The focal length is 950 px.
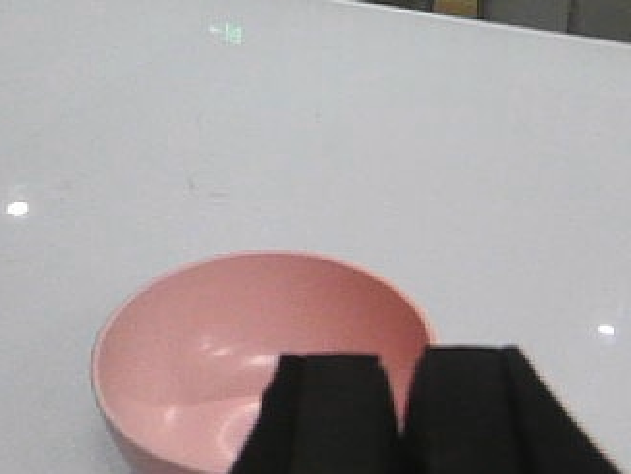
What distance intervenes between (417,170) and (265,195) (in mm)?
107

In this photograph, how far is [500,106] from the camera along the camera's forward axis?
714 mm

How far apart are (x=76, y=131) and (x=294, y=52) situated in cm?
21.4

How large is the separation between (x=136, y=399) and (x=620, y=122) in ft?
1.475

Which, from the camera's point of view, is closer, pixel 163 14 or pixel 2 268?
pixel 2 268

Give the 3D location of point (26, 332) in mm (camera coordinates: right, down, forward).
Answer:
(-139, 45, 476)

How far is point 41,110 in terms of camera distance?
683mm

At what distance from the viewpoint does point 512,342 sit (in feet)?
1.573

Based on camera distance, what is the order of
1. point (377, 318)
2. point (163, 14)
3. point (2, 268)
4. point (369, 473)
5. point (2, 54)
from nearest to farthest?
point (369, 473), point (377, 318), point (2, 268), point (2, 54), point (163, 14)

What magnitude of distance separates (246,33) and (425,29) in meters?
0.163

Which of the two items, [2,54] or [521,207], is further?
[2,54]

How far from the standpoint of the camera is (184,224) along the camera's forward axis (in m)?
0.562

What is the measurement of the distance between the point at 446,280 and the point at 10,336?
22.5 centimetres

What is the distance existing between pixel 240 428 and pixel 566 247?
238 millimetres

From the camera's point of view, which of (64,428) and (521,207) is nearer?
(64,428)

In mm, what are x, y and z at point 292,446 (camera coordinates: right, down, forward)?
(-2, 20, 93)

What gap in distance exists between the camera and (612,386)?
454 mm

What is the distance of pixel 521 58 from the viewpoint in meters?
0.797

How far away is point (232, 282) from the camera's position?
42.8 centimetres

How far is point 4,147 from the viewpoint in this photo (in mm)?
634

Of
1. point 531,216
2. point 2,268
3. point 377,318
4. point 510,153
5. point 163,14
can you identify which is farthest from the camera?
point 163,14

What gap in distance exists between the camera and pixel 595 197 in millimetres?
603

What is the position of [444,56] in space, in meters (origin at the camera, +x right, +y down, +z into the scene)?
(0.110, -0.154, 0.795)
